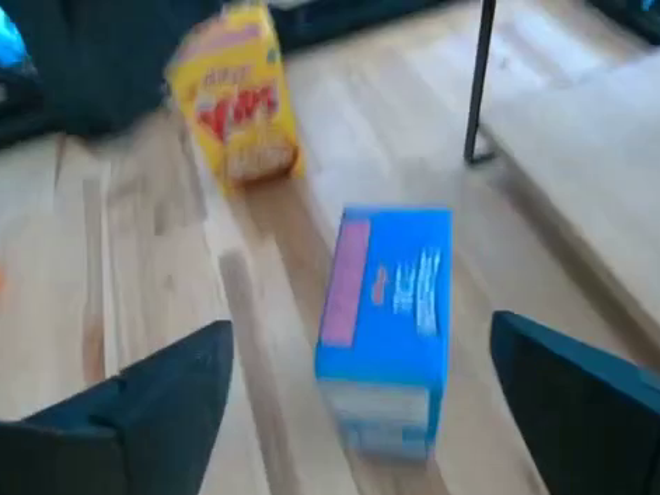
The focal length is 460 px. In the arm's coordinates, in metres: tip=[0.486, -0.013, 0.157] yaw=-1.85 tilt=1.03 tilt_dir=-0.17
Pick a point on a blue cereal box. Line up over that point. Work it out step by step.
Blue cereal box: pixel (390, 330)
Where the gripper would land: (394, 479)
Gap right in the picture ≈ 0.006 m
Gap up in the picture ≈ 0.020 m
Picture right, in the arm's axes = (cos(yaw), sin(yaw)) = (cos(-1.85), sin(-1.85)) = (-0.276, -0.961)
Picture up, in the arm's axes = (-sin(yaw), cos(yaw)) = (0.961, -0.276)
Move = gap right * picture right + gap up * picture up = 0.006 * (-0.276, -0.961) + 0.020 * (0.961, -0.276) = (0.018, -0.011) m
New position = tip + move = (0.486, -0.013) + (0.018, -0.011) = (0.504, -0.024) m
Distance to move = sqrt(0.018^2 + (-0.011)^2) = 0.021 m
Lined up before the move (within 0.02 m)? 0.021 >= 0.02, so no
